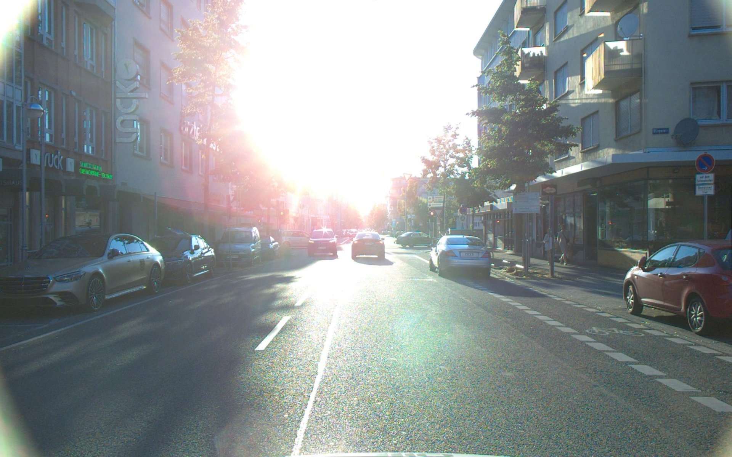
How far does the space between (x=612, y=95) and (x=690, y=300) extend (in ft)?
55.5

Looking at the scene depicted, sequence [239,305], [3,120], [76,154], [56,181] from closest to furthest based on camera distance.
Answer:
[239,305] → [3,120] → [56,181] → [76,154]

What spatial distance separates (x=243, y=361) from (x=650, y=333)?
6401mm

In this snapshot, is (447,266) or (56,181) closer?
(56,181)

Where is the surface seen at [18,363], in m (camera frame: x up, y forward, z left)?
(-1.59, 7.36, 4.22)

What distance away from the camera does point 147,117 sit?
27.7 meters

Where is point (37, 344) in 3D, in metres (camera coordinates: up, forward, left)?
(-1.59, 8.60, 4.68)

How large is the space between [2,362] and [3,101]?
35.8 ft

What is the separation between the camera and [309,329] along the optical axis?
906 centimetres

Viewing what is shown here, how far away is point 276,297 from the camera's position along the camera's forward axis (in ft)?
44.6

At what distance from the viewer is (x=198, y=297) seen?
1401 cm

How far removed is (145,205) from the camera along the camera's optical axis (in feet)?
89.5

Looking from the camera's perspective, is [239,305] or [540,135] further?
[540,135]

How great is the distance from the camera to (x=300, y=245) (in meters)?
55.0

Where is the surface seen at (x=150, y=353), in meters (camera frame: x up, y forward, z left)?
(-1.53, 7.63, 2.75)

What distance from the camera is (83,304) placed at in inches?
462

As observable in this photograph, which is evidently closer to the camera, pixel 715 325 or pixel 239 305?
pixel 715 325

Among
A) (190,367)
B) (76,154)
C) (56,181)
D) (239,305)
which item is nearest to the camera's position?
(190,367)

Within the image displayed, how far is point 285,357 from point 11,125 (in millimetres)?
14075

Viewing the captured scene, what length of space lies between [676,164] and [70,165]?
67.4 feet

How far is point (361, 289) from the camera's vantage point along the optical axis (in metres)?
15.2

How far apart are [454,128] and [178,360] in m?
39.5

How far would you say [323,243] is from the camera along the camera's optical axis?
128ft
